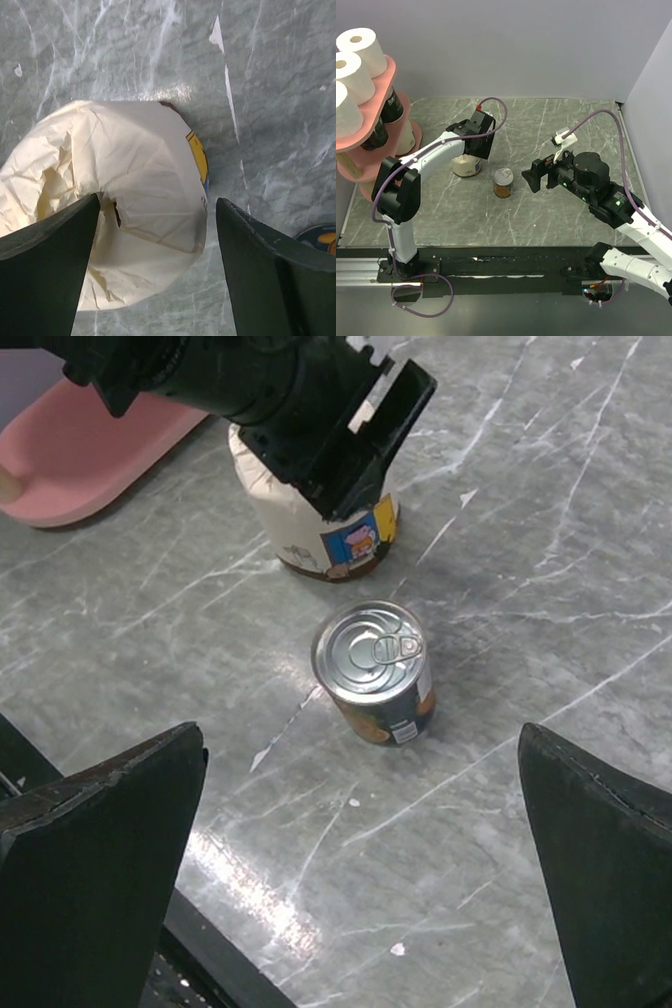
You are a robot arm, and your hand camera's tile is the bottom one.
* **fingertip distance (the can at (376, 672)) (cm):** 19.8
